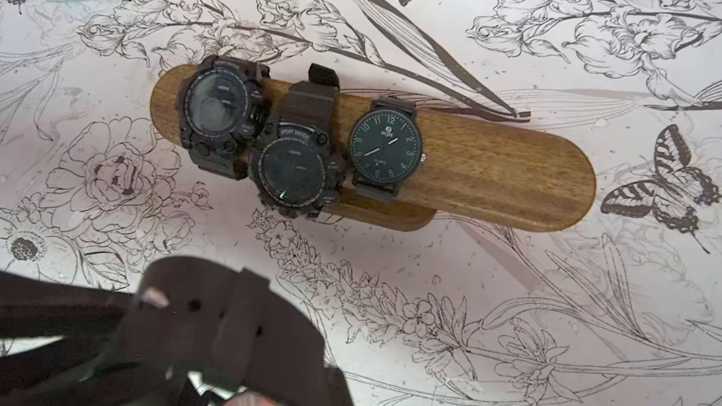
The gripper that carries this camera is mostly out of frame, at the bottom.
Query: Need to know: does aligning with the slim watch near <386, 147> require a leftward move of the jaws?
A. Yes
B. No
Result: B. No
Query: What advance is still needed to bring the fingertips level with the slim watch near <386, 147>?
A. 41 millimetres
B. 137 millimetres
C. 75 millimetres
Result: B. 137 millimetres
